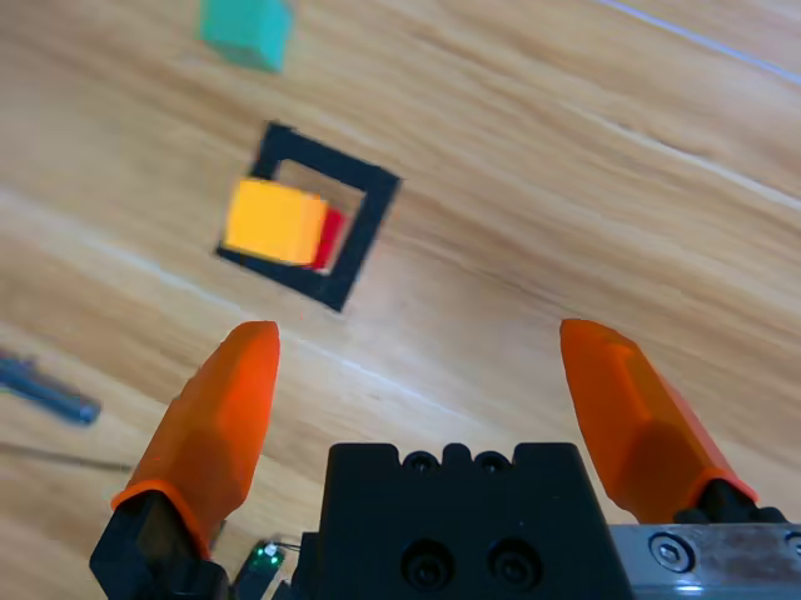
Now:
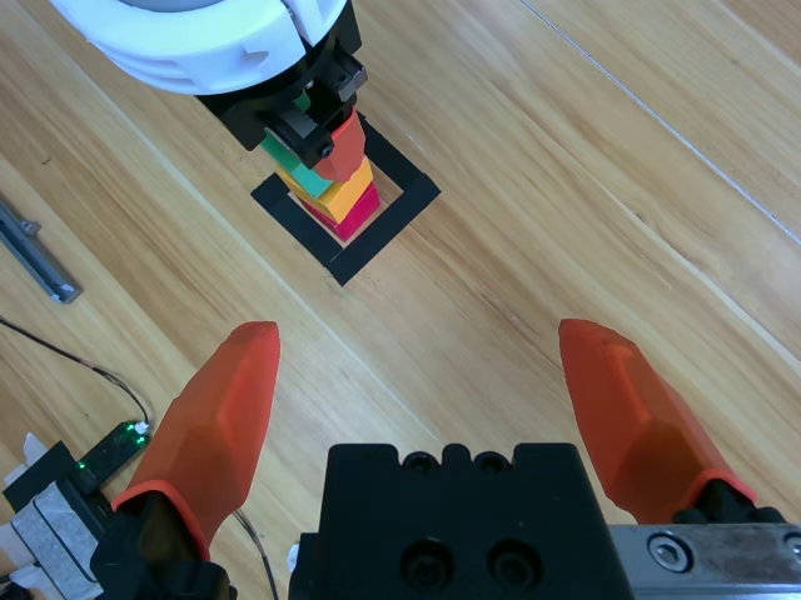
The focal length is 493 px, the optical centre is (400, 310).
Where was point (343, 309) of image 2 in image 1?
[351, 335]
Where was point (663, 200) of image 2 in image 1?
[643, 97]
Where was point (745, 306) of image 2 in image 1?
[767, 181]
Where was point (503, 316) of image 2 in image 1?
[512, 285]
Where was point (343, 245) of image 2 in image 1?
[326, 273]
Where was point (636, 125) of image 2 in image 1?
[586, 22]
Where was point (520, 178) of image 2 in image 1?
[479, 132]
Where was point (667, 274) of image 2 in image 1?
[671, 177]
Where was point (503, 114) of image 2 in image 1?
[437, 67]
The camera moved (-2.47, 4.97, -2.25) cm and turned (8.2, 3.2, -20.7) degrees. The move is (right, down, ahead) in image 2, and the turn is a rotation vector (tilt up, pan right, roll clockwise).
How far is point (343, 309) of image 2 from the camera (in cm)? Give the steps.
Match in image 1: (351, 335)
Lens distortion: small
Corrected for the turn = (351, 335) rotated by (-8.2, -3.2, 20.7) degrees = (304, 381)
Disparity in y = 381 - 309 = 72 px
Pixels from centre = 381 - 310 = 71 px
Depth = (focal length * move down - pixels from centre * move ahead) / disparity = (493 * 4.97 - 71 * (-2.25)) / 72 = (2450.21 - (-159.75)) / 72 = 2609.96 / 72 = 36.2 cm
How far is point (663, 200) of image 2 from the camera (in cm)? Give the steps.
Match in image 1: (643, 97)
Lens distortion: small
Corrected for the turn = (643, 97) rotated by (-8.2, -3.2, 20.7) degrees = (645, 266)
Disparity in y = 266 - 200 = 66 px
Pixels from centre = 266 - 310 = -44 px
Depth = (focal length * move down - pixels from centre * move ahead) / disparity = (493 * 4.97 - (-44) * (-2.25)) / 66 = (2450.21 - 99) / 66 = 2351.21 / 66 = 35.6 cm
